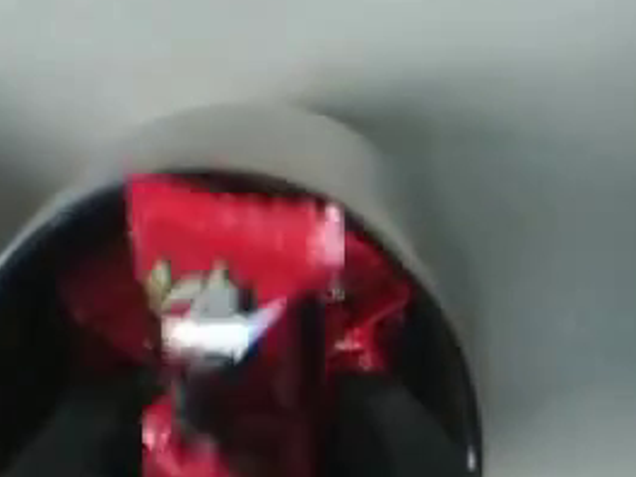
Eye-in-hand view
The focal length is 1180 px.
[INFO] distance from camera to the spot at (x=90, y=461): 4 inches
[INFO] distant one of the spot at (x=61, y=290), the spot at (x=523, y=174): The spot at (x=523, y=174)
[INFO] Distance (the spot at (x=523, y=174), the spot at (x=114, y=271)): 3 inches
